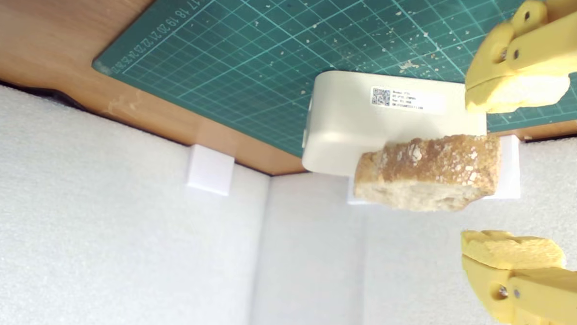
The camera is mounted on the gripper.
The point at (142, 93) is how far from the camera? 41.1 cm
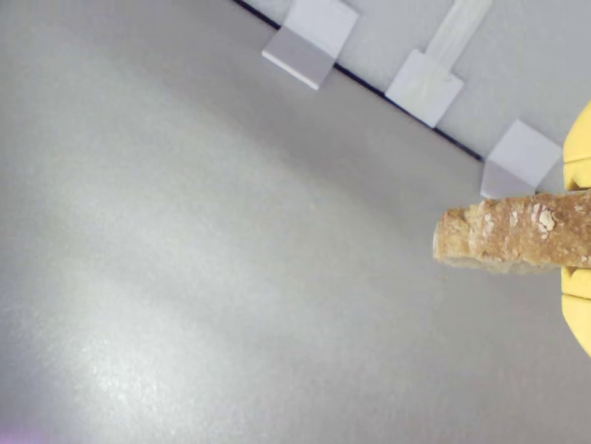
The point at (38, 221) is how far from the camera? 43.8 cm
